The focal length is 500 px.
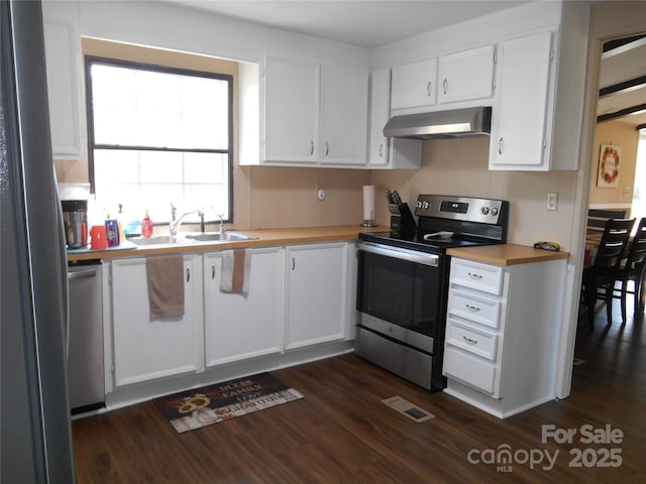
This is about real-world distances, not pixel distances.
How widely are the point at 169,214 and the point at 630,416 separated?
3.20 m

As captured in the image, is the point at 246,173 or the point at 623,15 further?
the point at 246,173

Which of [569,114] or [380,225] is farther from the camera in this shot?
[380,225]

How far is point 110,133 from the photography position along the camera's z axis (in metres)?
3.25

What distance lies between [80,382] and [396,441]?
5.67 ft

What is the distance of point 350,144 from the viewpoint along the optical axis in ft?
12.9

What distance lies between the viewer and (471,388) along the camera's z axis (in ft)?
10.0

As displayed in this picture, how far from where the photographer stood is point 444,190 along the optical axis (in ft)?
12.4

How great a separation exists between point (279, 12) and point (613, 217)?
182 inches

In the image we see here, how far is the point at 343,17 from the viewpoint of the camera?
127 inches

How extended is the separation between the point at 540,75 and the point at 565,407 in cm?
198

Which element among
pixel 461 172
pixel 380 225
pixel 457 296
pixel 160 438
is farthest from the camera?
pixel 380 225

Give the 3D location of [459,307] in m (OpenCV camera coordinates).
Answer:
(0.83, 0.40, 3.04)

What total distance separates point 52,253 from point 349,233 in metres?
2.97

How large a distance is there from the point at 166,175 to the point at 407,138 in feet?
6.00

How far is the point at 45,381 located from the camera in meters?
0.85

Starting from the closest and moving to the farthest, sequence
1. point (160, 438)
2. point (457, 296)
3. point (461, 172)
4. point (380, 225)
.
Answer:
point (160, 438), point (457, 296), point (461, 172), point (380, 225)

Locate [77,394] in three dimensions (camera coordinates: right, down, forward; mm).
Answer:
(-1336, 831, 2711)

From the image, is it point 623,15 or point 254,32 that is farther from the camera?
point 254,32

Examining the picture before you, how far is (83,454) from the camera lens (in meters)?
2.42

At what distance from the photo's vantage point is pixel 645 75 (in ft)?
15.1

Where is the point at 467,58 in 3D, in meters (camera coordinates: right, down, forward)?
(0.93, -1.18, 3.22)

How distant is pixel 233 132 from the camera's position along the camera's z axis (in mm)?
3723
